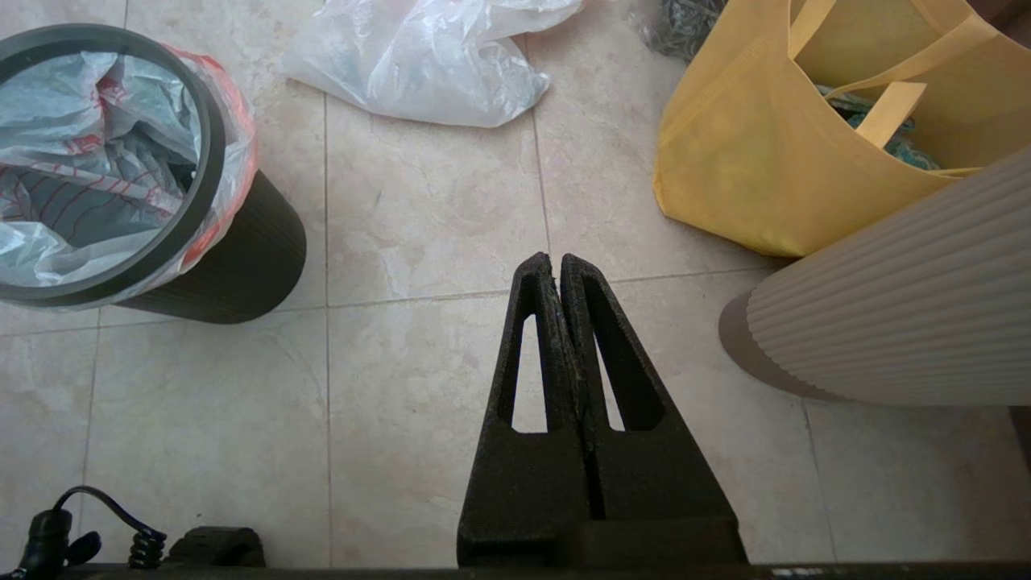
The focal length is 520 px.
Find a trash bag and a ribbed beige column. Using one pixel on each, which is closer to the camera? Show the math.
Trash bag: pixel (416, 59), depth ≈ 67.0 cm
Ribbed beige column: pixel (889, 321), depth ≈ 39.4 cm
Comparison: 39.4 < 67.0
Answer: ribbed beige column
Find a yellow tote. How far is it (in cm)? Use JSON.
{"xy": [778, 178], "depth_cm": 52.9}
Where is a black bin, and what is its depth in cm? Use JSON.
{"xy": [245, 275], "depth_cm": 57.9}
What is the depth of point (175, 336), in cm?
67.8
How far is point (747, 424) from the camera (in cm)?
65.9
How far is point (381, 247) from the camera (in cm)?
70.6
